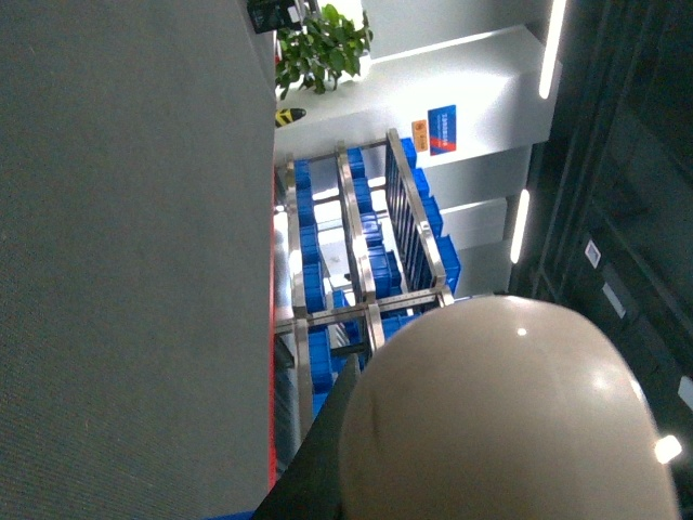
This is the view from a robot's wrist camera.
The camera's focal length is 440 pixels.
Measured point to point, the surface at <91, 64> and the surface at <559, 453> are 45 centimetres apart.
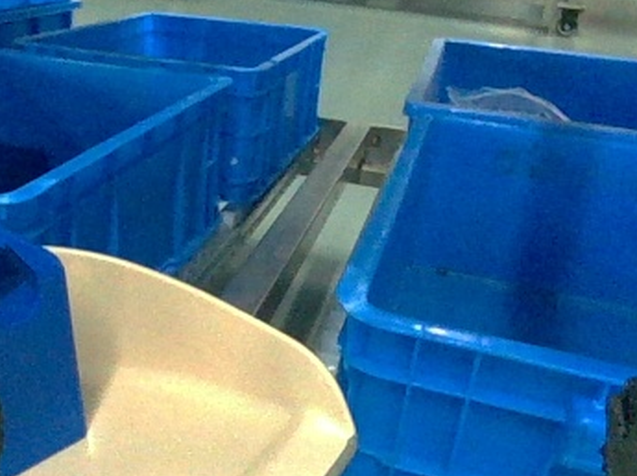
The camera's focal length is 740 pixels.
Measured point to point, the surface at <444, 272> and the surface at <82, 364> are 54 centimetres apart.
